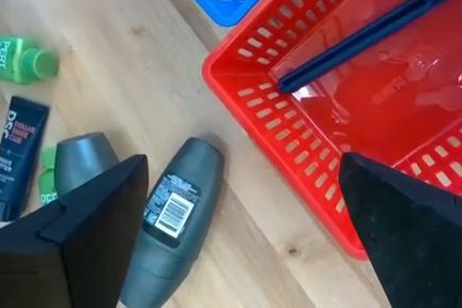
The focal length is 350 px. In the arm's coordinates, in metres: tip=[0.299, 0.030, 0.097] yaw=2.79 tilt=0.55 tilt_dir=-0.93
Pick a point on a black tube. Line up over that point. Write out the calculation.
Black tube: at (14, 158)
Where the gripper would land: (307, 144)
Offset right in the picture ≈ -0.239 m
Offset up in the picture ≈ -0.030 m
Picture right, in the arm's axes = (cos(yaw), sin(yaw)) = (cos(2.79), sin(2.79)) = (-0.939, 0.344)
Picture up, in the arm's axes = (-sin(yaw), cos(yaw)) = (-0.344, -0.939)
Move = offset right × picture right + offset up × picture up = -0.239 × (-0.939, 0.344) + (-0.030) × (-0.344, -0.939) = (0.235, -0.054) m
New position = tip + move = (0.299, 0.030) + (0.235, -0.054) = (0.534, -0.024) m
Distance to move = √(0.235² + (-0.054)²) = 0.241 m
Lined up already (within 0.02 m)? 0.241 ≥ 0.02, so no
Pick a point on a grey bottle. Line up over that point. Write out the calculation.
Grey bottle: at (172, 212)
Where the gripper would land: (307, 144)
Offset right in the picture ≈ -0.077 m
Offset up in the picture ≈ -0.046 m
Picture right, in the arm's axes = (cos(yaw), sin(yaw)) = (cos(2.79), sin(2.79)) = (-0.939, 0.344)
Picture up, in the arm's axes = (-sin(yaw), cos(yaw)) = (-0.344, -0.939)
Move = offset right × picture right + offset up × picture up = -0.077 × (-0.939, 0.344) + (-0.046) × (-0.344, -0.939) = (0.088, 0.017) m
New position = tip + move = (0.299, 0.030) + (0.088, 0.017) = (0.387, 0.047) m
Distance to move = √(0.088² + 0.017²) = 0.090 m
Lined up already (within 0.02 m)? 0.090 ≥ 0.02, so no
